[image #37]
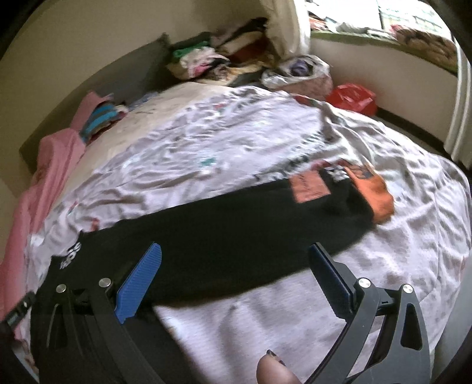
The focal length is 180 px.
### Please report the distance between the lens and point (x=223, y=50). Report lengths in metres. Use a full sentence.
From the viewpoint of this photo, point (x=223, y=50) is 1.20 m away.

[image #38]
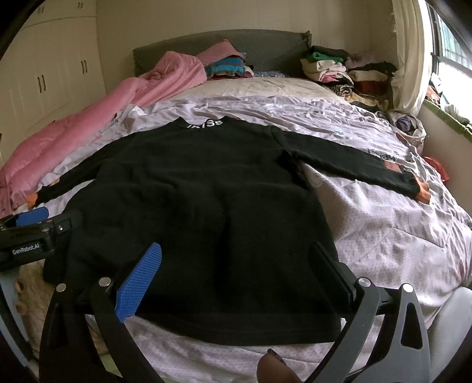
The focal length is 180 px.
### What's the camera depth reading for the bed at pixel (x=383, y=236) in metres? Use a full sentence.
The depth of the bed at pixel (x=383, y=236) is 0.18 m.

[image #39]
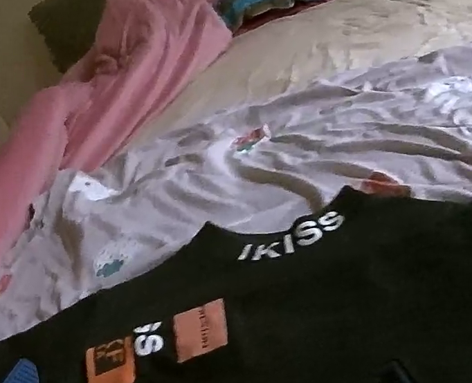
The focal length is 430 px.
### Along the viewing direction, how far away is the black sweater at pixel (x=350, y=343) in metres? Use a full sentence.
The camera depth at the black sweater at pixel (x=350, y=343) is 0.24 m.

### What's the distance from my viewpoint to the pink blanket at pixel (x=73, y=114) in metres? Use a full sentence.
The camera depth at the pink blanket at pixel (x=73, y=114) is 1.01 m.

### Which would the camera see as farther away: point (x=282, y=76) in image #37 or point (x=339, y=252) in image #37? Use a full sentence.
Of the pair point (x=282, y=76) in image #37 and point (x=339, y=252) in image #37, the one farther out is point (x=282, y=76) in image #37.

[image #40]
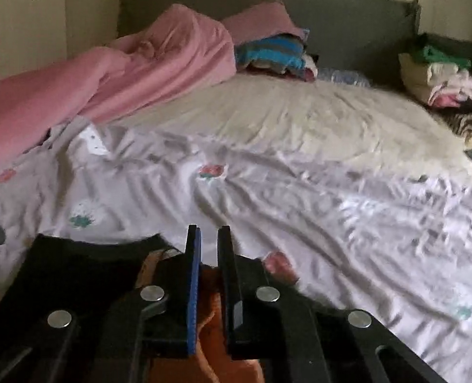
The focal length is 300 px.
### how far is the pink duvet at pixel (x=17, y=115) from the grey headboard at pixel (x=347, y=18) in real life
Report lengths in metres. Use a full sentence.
The estimated distance from the pink duvet at pixel (x=17, y=115) to the grey headboard at pixel (x=347, y=18) is 1.86 m.

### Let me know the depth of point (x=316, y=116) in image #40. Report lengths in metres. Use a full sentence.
The camera is separated from point (x=316, y=116) in image #40 by 1.01 m.

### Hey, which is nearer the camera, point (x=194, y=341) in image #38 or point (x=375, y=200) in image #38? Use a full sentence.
Between point (x=375, y=200) in image #38 and point (x=194, y=341) in image #38, the nearer to the camera turns out to be point (x=194, y=341) in image #38.

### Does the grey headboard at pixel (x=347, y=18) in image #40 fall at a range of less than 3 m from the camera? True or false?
true

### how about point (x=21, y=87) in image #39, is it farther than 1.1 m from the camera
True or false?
true

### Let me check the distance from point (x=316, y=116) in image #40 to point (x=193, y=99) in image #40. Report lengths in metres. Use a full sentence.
The segment joining point (x=316, y=116) in image #40 and point (x=193, y=99) in image #40 has a length of 0.45 m.

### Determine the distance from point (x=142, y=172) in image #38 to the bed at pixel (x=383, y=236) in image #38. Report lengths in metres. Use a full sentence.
Point (x=142, y=172) in image #38 and the bed at pixel (x=383, y=236) in image #38 sit about 0.40 m from each other.

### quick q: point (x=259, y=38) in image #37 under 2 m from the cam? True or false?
true

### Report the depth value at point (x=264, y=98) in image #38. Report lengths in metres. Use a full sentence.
The camera is separated from point (x=264, y=98) in image #38 by 0.66 m.

